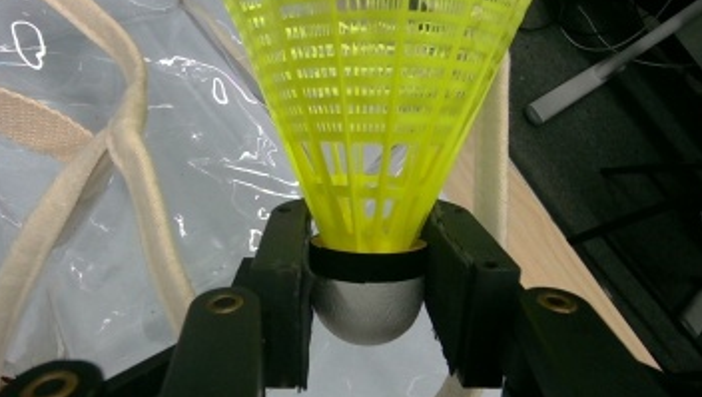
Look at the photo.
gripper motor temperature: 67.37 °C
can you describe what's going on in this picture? a black gripper is holding a bright yellow item with a mesh skirt by its pale rounded base. behind it there's shiny clear plastic with beige straps, lying on what looks like a wooden surface. a dark floor area with some cables shows at the upper right.
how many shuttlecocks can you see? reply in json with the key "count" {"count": 1}
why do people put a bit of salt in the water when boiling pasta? it seasons the pasta as it cooks so it doesn't taste bland.
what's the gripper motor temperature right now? 67.37 °c
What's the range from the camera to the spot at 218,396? 5.0 cm.
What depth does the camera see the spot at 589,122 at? 141.9 cm.
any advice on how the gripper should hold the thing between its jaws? hold it by the firm rounded base with a gentle grip, so the thin plastic skirt doesn't get bent or crushed.
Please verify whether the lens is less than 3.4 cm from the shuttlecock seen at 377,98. No.
